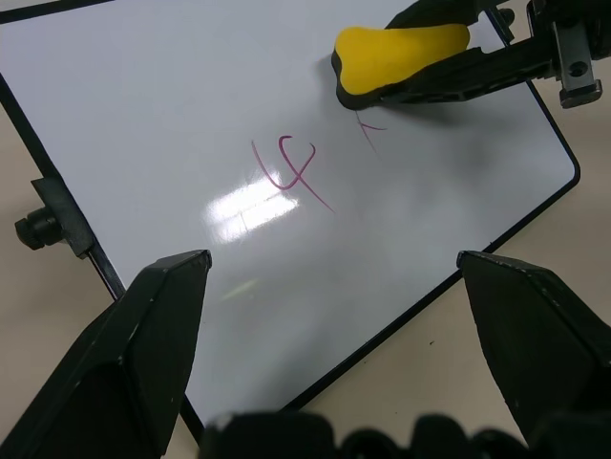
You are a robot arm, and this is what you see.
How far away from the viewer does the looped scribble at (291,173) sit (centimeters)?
That's 18.3 cm.
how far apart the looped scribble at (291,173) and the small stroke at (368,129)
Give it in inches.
Around 2.1 in, point to point.
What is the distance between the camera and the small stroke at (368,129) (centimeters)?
It's roughly 20.3 cm from the lens.
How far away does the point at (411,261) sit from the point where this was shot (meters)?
About 0.197 m from the camera.
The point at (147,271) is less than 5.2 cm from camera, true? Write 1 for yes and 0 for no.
0
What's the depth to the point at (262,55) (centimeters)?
It's 19.0 cm away.
